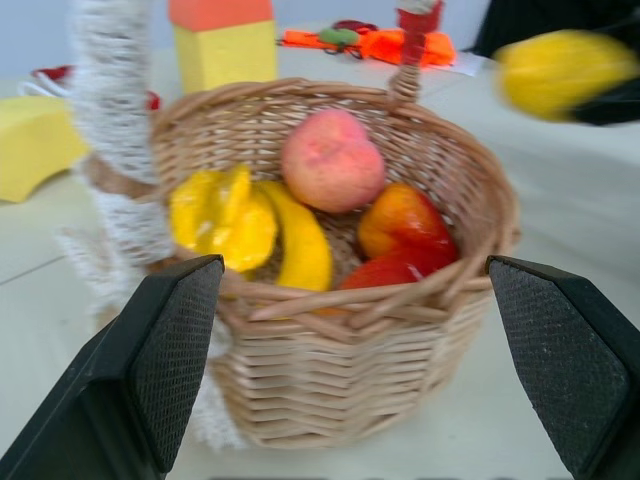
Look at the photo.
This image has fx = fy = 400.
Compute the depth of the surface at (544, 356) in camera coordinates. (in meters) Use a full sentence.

Along the camera's viewing axis, the surface at (544, 356) is 0.078 m out.

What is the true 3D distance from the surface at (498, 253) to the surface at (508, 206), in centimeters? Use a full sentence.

The direct distance between the surface at (498, 253) and the surface at (508, 206) works out to 3.5 cm.

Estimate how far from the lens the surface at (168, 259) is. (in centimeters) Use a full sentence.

From where the picture was taken, the surface at (168, 259) is about 12.6 cm away.

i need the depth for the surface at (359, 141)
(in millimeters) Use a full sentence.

The estimated depth of the surface at (359, 141) from the camera is 245 mm.

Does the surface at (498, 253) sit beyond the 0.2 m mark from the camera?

No

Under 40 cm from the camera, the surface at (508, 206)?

Yes

